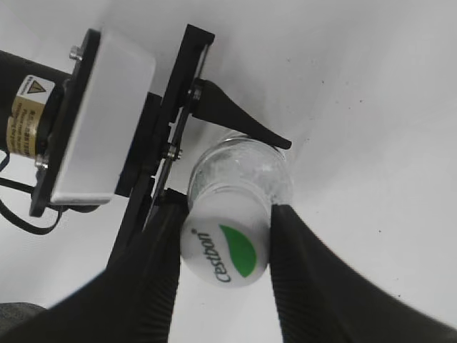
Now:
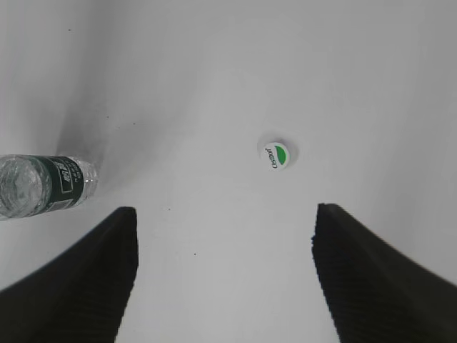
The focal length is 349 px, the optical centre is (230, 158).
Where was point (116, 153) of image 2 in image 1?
[313, 151]
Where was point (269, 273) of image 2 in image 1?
out of view
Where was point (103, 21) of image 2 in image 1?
out of view
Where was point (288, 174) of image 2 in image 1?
out of view
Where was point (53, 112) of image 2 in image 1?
[233, 70]
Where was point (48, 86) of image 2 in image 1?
[235, 29]
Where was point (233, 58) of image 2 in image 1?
out of view
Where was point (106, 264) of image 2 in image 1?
on the gripper
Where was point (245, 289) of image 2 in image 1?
out of view
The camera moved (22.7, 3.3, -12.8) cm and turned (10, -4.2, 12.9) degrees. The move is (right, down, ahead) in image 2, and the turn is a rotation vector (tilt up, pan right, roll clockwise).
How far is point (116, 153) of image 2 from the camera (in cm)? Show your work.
In image 1: (313, 151)
Lens distortion: small
Without the rotation = (313, 151) rotated by (-10, 4.2, -12.9) degrees = (344, 190)
Shift in x = 344 - 116 = 228 px
Pixels from centre = 344 - 230 = 114 px
Depth = (focal length * move right - pixels from centre * move ahead) / shift = (349 * 22.7 - 114 * (-12.8)) / 228 = (7922.3 - (-1459.2)) / 228 = 9381.5 / 228 = 41.1 cm
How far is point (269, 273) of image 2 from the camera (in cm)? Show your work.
In image 1: out of view, so can't triangulate
Depth by eye: about 38.7 cm
